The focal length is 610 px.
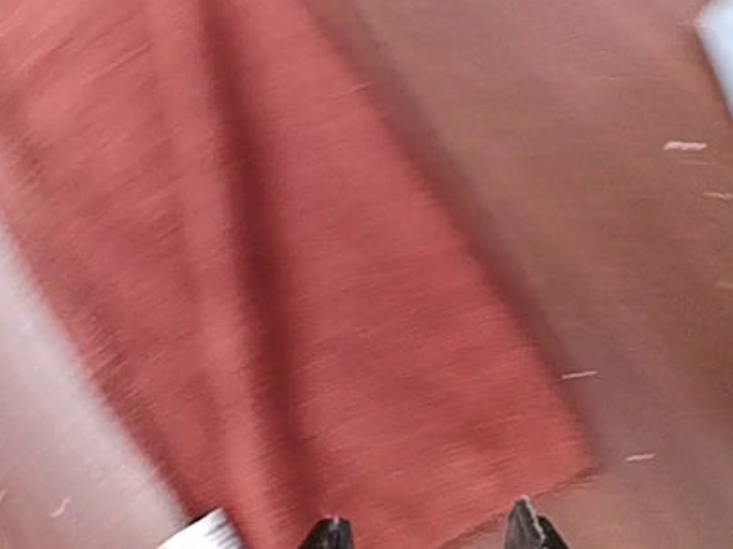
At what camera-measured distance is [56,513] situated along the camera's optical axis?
20.6 cm

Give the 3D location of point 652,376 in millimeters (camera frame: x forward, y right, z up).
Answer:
(196, 99, -37)

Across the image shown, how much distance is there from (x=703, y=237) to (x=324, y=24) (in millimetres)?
154

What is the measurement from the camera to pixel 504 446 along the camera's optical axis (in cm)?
19.7

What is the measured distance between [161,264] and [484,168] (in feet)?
0.37

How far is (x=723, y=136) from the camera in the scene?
19.3cm

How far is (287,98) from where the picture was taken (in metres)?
0.20

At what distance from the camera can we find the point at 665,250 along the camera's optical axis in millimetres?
195

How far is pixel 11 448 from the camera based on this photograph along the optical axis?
20.7cm

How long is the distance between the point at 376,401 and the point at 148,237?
0.10m

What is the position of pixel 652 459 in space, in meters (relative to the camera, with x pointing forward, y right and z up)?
(0.196, 0.100, -0.068)

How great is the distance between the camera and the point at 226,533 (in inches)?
7.59

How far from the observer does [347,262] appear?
0.654 feet

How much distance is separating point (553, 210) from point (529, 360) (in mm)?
51

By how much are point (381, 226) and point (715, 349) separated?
128 mm

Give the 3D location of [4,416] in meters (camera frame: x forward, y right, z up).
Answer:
(0.207, -0.141, -0.057)

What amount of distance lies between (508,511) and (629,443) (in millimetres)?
49

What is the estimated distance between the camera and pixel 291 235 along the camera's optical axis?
200 mm
